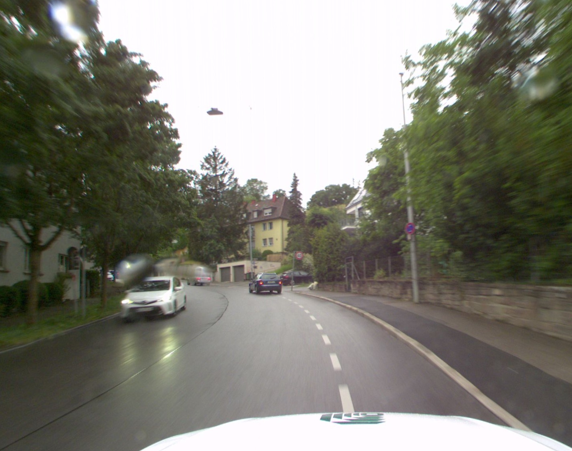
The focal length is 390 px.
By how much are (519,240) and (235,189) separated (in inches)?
2412

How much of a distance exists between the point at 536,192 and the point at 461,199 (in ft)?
7.77

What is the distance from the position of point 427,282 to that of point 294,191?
52319mm

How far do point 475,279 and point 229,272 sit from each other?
167 ft

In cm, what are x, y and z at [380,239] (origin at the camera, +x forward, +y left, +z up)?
(2500, -634, -91)

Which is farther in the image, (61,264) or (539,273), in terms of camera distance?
(61,264)

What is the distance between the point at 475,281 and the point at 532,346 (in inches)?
152

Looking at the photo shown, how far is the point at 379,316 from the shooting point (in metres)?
10.4

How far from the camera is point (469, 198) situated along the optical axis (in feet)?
30.6

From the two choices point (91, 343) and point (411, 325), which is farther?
point (91, 343)

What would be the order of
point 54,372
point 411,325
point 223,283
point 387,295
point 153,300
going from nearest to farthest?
point 54,372
point 411,325
point 153,300
point 387,295
point 223,283

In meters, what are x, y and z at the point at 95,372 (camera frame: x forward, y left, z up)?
(6.70, 3.04, -2.41)

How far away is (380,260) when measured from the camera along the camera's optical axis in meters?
24.9

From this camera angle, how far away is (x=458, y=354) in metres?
5.61

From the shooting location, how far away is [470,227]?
903cm

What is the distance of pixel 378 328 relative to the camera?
907 cm

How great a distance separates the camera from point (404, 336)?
744 centimetres

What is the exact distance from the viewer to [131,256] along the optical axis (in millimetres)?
26651

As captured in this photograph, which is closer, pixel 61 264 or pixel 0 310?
pixel 0 310

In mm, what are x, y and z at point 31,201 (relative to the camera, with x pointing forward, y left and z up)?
(12020, 6792, 556)

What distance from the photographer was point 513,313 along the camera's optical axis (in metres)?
7.52

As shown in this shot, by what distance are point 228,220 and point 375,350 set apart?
6057 cm

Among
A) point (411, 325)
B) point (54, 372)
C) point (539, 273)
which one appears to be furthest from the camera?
point (411, 325)
